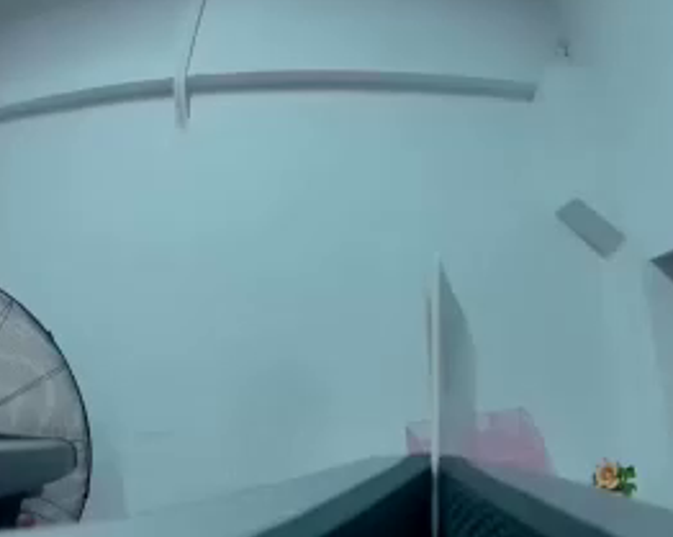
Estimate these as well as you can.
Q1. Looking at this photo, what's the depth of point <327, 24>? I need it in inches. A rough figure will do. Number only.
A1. 49

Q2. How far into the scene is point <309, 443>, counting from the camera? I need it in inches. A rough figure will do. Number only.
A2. 38

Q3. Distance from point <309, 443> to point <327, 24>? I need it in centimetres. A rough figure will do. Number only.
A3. 131

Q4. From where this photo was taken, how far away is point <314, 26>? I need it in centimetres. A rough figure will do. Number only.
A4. 124

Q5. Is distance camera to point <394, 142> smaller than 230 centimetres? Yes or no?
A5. yes

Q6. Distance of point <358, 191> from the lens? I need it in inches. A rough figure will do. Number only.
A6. 45

